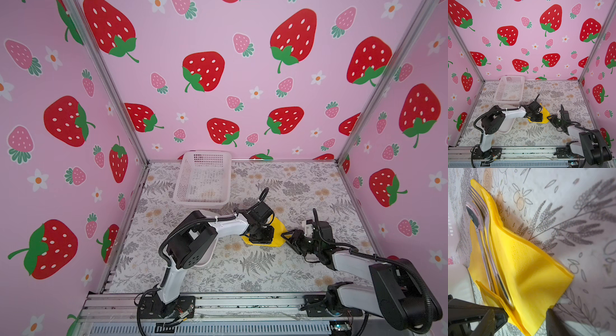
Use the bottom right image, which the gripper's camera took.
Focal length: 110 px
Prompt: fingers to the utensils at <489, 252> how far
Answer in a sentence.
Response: Right now, the utensils at <489, 252> is 10 cm from the gripper tips.

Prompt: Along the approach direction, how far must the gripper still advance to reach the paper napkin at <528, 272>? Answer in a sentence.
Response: Along where the gripper points, the separation between its tips and the paper napkin at <528, 272> is 2 cm.

